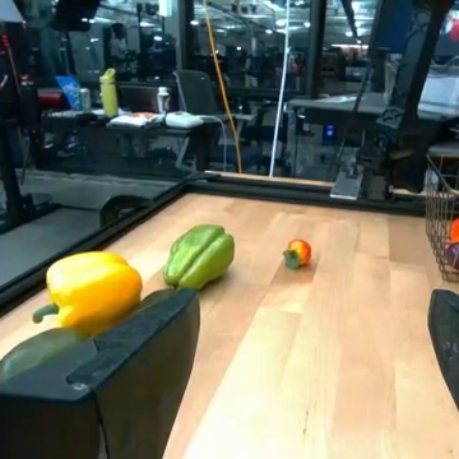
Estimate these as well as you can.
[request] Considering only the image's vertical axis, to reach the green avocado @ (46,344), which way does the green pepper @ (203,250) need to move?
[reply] Down.
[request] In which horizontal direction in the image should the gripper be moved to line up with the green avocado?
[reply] Left.
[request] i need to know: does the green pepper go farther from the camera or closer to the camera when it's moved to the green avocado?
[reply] Closer.
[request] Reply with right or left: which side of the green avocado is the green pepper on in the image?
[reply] Right.
